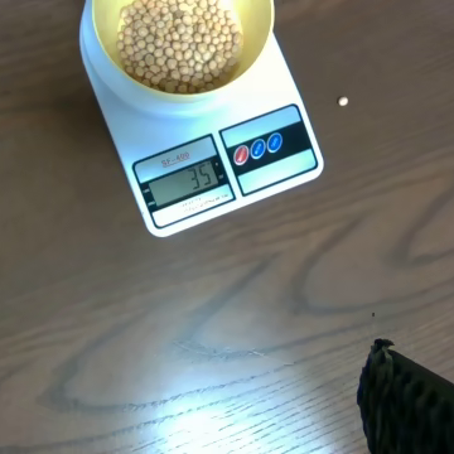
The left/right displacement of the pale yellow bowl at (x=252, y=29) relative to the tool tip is 6 cm to the right.
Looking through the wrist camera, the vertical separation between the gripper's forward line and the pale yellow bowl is 7 cm up.
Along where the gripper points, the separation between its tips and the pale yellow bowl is 25 cm.
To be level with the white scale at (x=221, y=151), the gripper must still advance 24 cm.
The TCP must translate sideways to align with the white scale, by 4 cm to the right.
